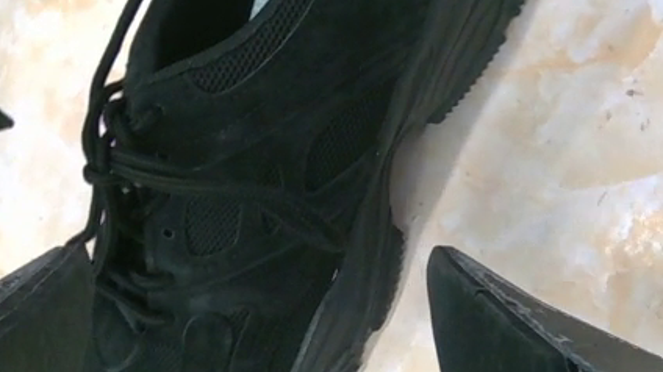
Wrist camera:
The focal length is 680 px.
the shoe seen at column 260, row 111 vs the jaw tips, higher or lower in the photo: higher
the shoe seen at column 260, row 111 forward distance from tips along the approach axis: 5.8 cm
